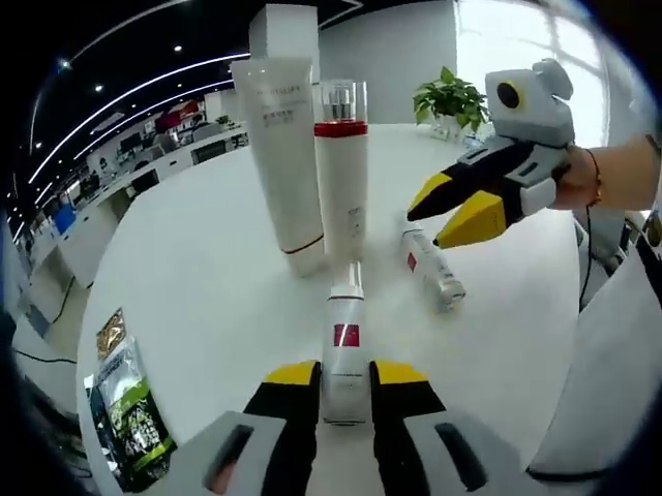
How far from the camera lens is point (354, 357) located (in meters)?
0.112

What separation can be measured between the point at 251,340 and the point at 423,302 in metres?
0.146

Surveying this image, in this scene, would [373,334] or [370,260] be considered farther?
[370,260]

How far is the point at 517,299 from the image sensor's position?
0.538 ft

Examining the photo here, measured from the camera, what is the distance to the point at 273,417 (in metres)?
0.054

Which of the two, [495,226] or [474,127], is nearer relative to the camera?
[495,226]

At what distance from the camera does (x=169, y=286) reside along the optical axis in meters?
0.201

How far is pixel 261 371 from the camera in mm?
136

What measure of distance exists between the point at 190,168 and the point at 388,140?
80.0 cm

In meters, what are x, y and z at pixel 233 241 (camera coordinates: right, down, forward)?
(-0.139, -0.025, 0.259)

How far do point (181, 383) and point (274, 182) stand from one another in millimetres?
176

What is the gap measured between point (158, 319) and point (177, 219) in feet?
0.833

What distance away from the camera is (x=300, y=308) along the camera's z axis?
17.8 centimetres

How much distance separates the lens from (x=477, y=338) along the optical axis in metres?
0.143

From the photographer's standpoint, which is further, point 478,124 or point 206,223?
point 478,124

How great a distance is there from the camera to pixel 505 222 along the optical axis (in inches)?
4.18

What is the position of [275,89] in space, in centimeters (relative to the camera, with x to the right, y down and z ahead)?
(-4.1, -10.9, 10.3)

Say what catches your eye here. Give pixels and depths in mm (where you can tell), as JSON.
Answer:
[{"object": "round white table", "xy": [186, 258], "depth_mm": 238}, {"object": "potted plant", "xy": [450, 103], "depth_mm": 685}, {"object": "bright window", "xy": [517, 41]}]
